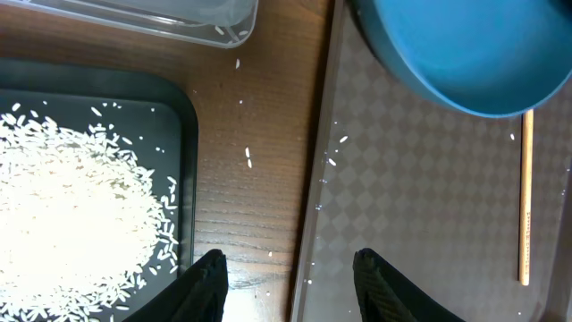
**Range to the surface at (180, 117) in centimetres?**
approx. 18.2cm

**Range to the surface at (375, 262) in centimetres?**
approx. 8.0cm

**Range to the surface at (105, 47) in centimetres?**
approx. 17.0cm

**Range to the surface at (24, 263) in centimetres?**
approx. 16.3cm

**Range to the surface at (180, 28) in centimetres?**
approx. 17.7cm

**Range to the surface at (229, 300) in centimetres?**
approx. 20.4cm

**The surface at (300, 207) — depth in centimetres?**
approx. 21.4cm

